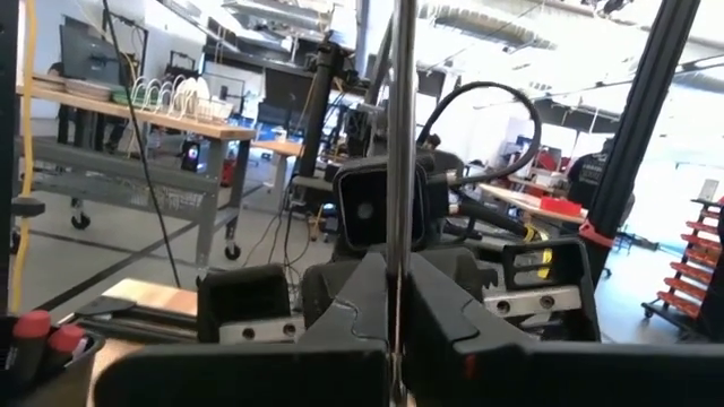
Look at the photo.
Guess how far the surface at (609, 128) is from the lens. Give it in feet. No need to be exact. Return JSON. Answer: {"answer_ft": 15}
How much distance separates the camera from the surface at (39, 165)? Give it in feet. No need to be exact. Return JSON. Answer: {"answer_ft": 8}
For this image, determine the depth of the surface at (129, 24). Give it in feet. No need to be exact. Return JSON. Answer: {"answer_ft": 14}
